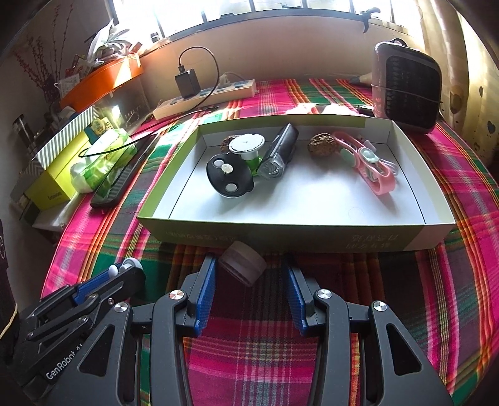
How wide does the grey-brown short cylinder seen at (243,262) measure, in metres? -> It measures about 0.026 metres.
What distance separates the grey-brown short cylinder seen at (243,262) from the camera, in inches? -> Roughly 4.3 inches from the viewpoint.
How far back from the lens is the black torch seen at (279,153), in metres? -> The camera is 0.163 metres from the black torch seen at (279,153).
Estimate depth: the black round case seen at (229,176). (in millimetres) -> It's about 166 millimetres away.
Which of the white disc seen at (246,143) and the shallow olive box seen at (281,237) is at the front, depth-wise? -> The shallow olive box, by the look of it.
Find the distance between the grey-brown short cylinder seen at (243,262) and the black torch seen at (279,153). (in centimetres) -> Estimated: 10.1 centimetres.
